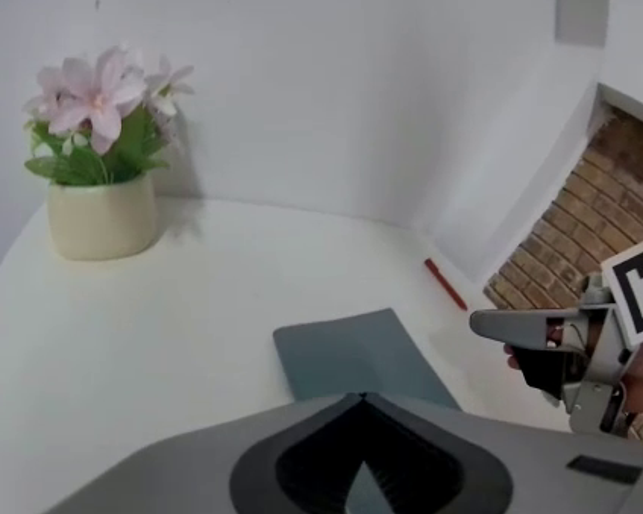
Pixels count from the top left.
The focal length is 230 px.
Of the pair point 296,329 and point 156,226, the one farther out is point 156,226.
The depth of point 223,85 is 28 cm.
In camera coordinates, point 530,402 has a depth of 22 cm.
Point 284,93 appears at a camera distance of 31 cm.
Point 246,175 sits 38 cm from the camera.
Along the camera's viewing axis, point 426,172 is 51 cm out.
